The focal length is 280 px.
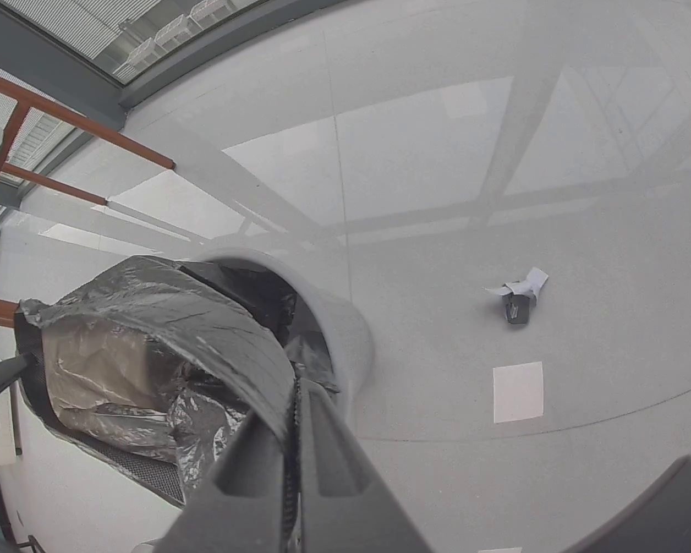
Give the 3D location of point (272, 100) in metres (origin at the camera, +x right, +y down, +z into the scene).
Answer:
(-0.139, -0.352, 0.496)

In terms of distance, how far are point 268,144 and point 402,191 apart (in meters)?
0.267

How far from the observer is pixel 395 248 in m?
0.419

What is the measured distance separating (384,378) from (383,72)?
0.505 metres

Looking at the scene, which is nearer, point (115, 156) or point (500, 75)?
point (500, 75)

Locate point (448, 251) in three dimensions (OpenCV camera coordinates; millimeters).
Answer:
(147, -33, 403)

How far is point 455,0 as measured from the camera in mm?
416

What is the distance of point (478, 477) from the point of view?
14.19 inches

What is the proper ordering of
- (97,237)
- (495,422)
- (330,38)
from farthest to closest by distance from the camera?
(97,237) → (330,38) → (495,422)

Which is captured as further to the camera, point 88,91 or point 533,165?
point 88,91

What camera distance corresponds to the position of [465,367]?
0.388 metres

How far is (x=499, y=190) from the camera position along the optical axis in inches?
15.34

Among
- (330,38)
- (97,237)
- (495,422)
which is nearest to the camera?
(495,422)

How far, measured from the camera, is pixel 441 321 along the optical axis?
1.311 ft

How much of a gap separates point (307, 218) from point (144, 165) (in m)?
0.514

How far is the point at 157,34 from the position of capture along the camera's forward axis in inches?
19.23

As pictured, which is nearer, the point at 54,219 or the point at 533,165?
the point at 533,165

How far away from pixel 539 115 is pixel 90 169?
1224 mm

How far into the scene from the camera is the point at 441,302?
1.318 feet

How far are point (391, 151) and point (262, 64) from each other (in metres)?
0.388

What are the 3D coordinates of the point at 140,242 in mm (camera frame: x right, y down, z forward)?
(-484, -70, 564)

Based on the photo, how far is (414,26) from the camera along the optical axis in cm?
43.3

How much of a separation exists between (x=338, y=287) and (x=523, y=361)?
0.932 feet
